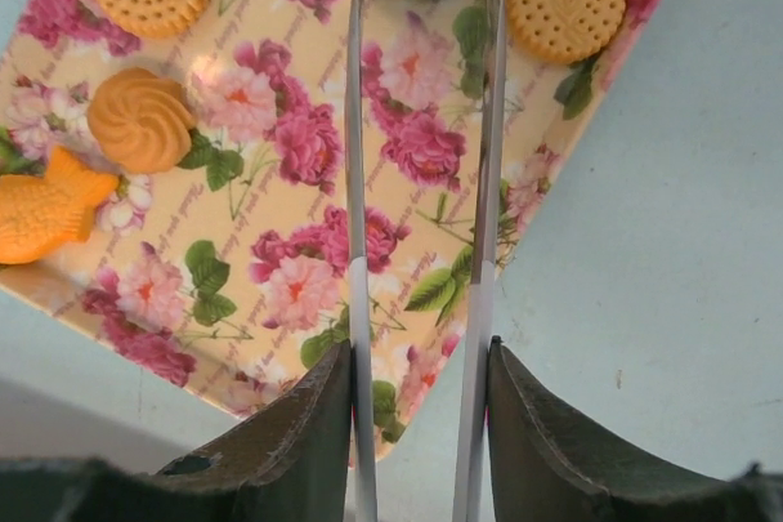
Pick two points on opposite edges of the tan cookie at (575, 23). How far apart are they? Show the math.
Actual size ≈ 4.4 cm
Endpoints: (509, 23), (620, 23)
Size in pixels = 620 − 509 = 111 px
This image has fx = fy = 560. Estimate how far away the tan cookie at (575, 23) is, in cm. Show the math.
Depth = focal length × actual size / size in pixels = 560 × 4.4 / 111 = 22.2 cm
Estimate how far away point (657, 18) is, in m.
0.234
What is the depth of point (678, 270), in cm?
24.7
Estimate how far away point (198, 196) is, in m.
0.235
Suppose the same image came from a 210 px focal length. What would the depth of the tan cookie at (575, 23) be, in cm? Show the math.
Depth = focal length × actual size / size in pixels = 210 × 4.4 / 111 = 8.3 cm
